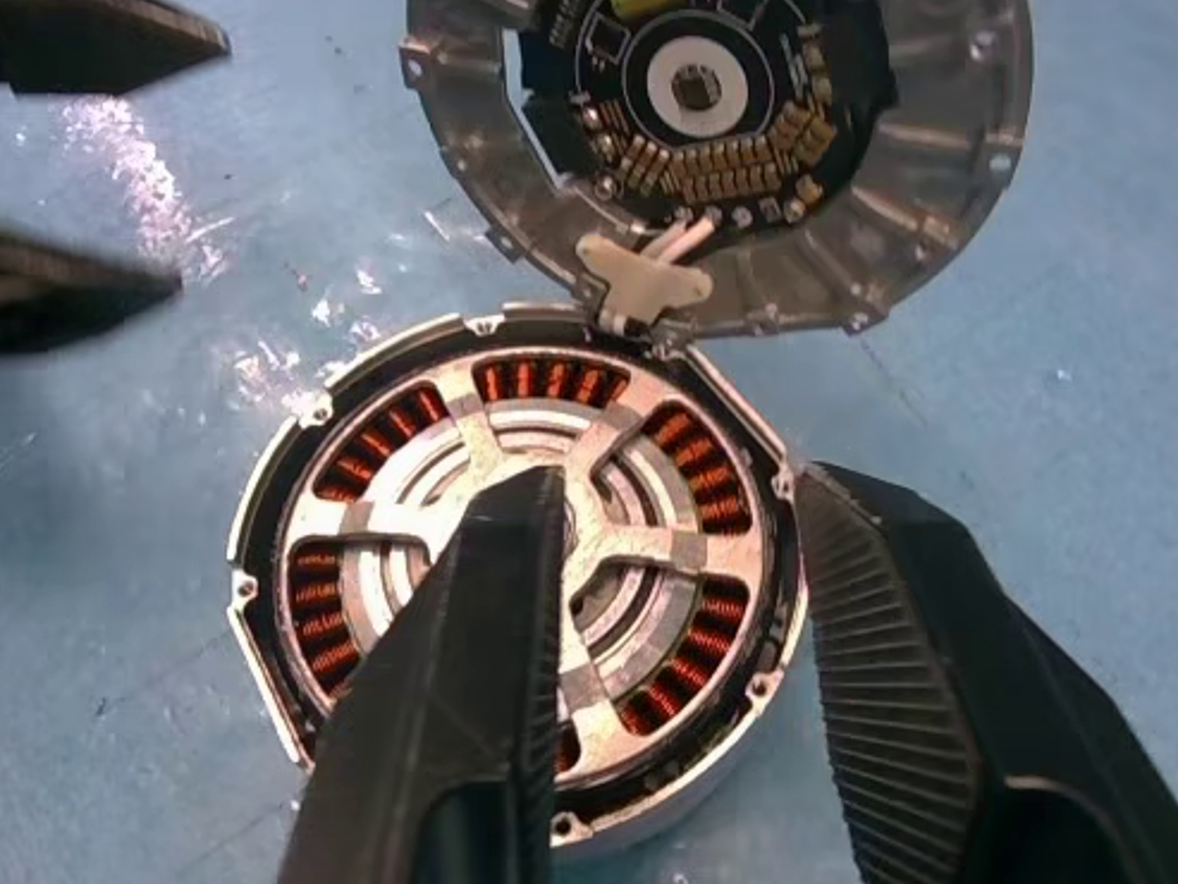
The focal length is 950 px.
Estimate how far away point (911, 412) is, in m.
0.202
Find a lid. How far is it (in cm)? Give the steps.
Position in the image: (718, 53)
Edges: (407, 78), (1031, 78)
Apparent span = 1031 − 407 = 624 px
Actual span ≈ 9.4 cm
Depth = focal length × actual span / apparent span = 950 × 9.4 / 624 = 14.3 cm
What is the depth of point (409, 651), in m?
0.073
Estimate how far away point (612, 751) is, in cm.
13.6
